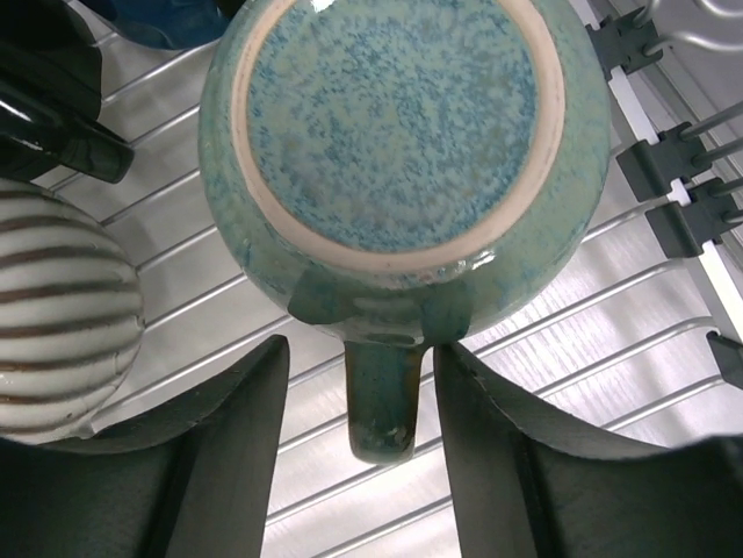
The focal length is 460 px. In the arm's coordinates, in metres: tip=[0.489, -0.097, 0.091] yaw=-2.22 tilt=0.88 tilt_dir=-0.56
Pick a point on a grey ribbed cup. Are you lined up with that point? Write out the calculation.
Grey ribbed cup: pixel (58, 326)
Going straight down, the gripper lands at: (360, 344)
Gap right in the image ~ -0.087 m
Gap up in the image ~ 0.007 m
Image right, in the arm's axes = (cos(yaw), sin(yaw)) = (cos(-2.22), sin(-2.22)) = (-0.605, -0.797)
Image up, in the arm's axes = (-sin(yaw), cos(yaw)) = (0.797, -0.605)
Move = gap right * image right + gap up * image up = -0.087 * (-0.605, -0.797) + 0.007 * (0.797, -0.605) = (0.058, 0.065) m
New position = tip + move = (0.489, -0.097) + (0.058, 0.065) = (0.547, -0.032) m
Length of the move = sqrt(0.058**2 + 0.065**2) = 0.087 m
Lined up (within 0.02 m)? 0.087 >= 0.02, so no
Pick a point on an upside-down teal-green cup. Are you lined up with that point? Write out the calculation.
Upside-down teal-green cup: pixel (401, 128)
Going straight down, the gripper lands at: (360, 344)
Gap right in the image ~ 0.015 m
Gap up in the image ~ 0.050 m
Image right, in the arm's axes = (cos(yaw), sin(yaw)) = (cos(-2.22), sin(-2.22)) = (-0.605, -0.797)
Image up, in the arm's axes = (-sin(yaw), cos(yaw)) = (0.797, -0.605)
Move = gap right * image right + gap up * image up = 0.015 * (-0.605, -0.797) + 0.050 * (0.797, -0.605) = (0.031, -0.042) m
New position = tip + move = (0.489, -0.097) + (0.031, -0.042) = (0.520, -0.139) m
Length of the move = sqrt(0.031**2 + (-0.042)**2) = 0.052 m
Lined up (within 0.02 m)? 0.052 >= 0.02, so no
